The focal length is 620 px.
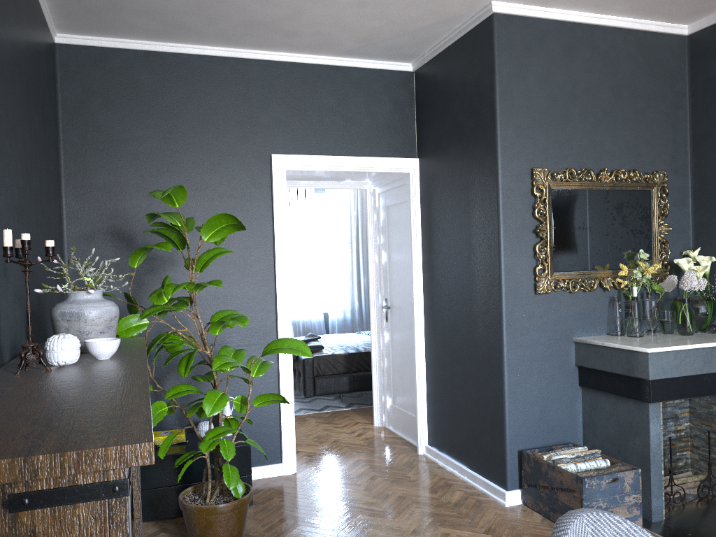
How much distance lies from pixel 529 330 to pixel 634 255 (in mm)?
911

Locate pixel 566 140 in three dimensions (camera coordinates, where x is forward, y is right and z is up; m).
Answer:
(3.87, 1.30, 0.86)

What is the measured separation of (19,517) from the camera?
1.03 metres

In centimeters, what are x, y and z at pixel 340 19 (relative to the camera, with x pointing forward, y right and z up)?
(384, -11, 161)

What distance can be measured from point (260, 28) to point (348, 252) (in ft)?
18.4

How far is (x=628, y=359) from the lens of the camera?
3469 mm

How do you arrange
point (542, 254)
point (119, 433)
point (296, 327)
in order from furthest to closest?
point (296, 327), point (542, 254), point (119, 433)

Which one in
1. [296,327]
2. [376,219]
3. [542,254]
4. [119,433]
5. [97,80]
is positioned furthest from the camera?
[296,327]

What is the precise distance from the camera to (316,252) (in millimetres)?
9229

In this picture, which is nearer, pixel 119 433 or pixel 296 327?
pixel 119 433

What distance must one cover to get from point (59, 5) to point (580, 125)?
317 centimetres

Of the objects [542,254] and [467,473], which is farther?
[467,473]

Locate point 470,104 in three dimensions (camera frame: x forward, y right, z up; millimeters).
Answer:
(3978, 725, 1116)

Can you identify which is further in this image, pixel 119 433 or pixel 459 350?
pixel 459 350

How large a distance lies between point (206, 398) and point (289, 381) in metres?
1.42

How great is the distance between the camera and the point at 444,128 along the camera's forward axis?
170 inches

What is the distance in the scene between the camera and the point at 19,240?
1.93 metres

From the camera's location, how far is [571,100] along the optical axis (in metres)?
3.88

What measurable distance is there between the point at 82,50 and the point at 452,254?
277 cm

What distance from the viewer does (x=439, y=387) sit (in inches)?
179

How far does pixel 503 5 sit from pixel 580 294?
182 centimetres

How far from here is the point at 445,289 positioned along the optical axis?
440 centimetres

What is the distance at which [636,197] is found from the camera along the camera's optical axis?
4026 millimetres
